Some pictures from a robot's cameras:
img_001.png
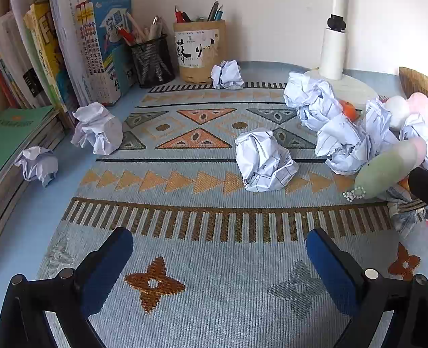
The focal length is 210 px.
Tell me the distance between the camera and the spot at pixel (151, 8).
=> 324 millimetres.
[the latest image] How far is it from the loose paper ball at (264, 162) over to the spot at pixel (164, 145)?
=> 124 millimetres.
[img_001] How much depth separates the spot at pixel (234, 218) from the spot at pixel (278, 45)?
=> 209 millimetres.
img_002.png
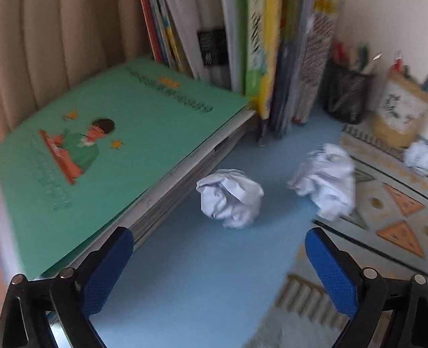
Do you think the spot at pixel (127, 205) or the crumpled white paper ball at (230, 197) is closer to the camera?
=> The spot at pixel (127, 205).
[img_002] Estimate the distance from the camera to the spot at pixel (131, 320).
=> 116 millimetres.
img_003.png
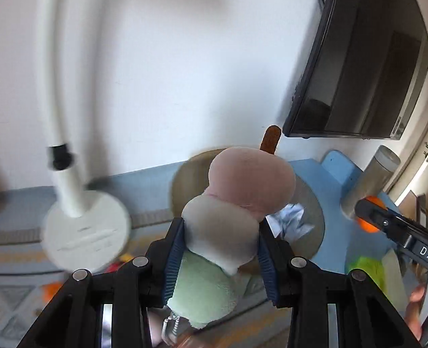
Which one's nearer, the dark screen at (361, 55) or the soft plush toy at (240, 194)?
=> The soft plush toy.
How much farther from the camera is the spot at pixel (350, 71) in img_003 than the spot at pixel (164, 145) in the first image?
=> 56 millimetres.
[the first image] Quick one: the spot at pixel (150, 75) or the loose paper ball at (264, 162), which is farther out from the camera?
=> The spot at pixel (150, 75).
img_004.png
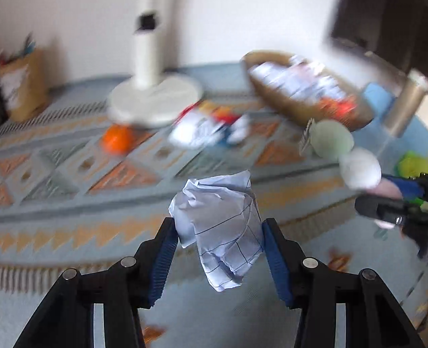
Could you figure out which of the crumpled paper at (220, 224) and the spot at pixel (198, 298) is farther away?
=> The spot at pixel (198, 298).
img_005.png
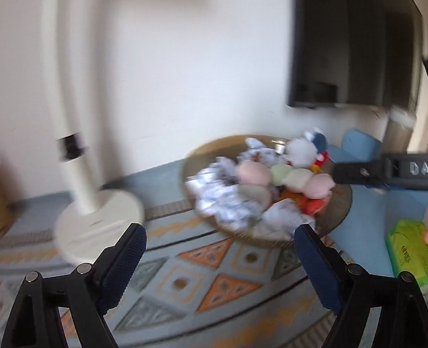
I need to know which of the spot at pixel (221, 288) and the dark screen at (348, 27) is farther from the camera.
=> The dark screen at (348, 27).
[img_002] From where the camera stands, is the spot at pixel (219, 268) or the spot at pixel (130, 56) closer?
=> The spot at pixel (219, 268).
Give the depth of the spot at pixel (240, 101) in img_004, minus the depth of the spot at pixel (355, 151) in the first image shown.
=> 198 millimetres.
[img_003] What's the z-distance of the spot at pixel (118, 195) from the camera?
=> 355 millimetres.
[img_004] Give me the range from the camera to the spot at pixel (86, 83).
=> 343 millimetres.
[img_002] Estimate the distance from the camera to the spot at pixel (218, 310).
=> 123 millimetres.
